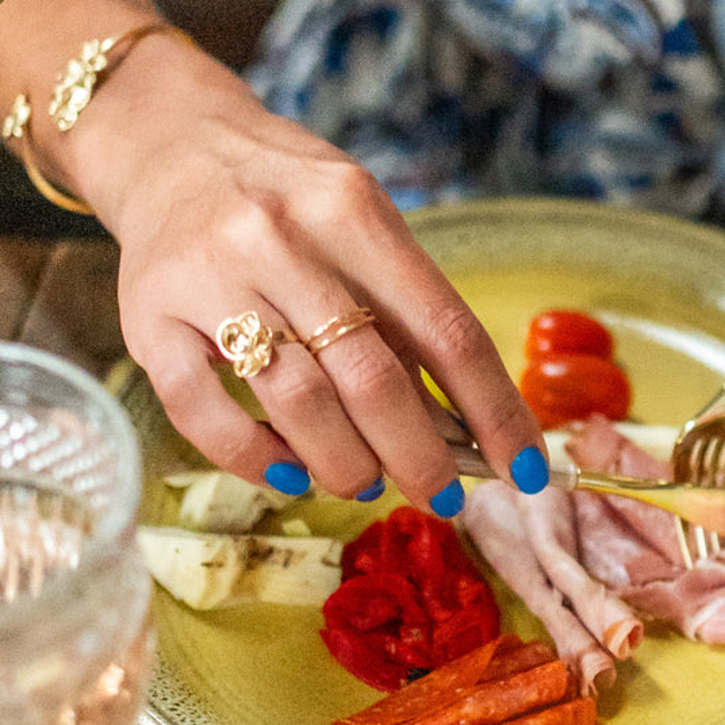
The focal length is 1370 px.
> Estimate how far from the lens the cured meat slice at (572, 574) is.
449 millimeters
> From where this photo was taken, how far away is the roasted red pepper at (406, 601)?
428 millimeters
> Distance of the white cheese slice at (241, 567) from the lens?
436 millimeters
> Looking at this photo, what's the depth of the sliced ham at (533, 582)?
444 millimeters
